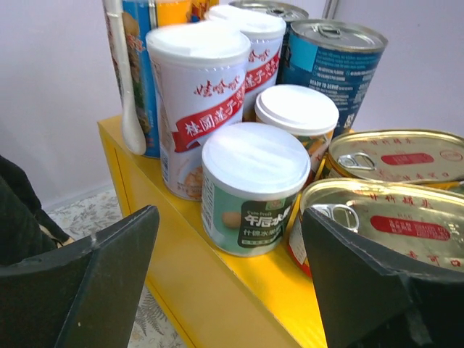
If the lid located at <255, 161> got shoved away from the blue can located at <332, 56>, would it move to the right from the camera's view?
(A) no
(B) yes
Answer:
A
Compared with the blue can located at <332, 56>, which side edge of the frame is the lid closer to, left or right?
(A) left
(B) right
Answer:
A
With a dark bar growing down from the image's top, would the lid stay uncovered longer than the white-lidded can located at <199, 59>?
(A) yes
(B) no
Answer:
A
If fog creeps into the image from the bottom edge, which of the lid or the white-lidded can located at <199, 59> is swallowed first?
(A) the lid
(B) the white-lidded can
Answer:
A
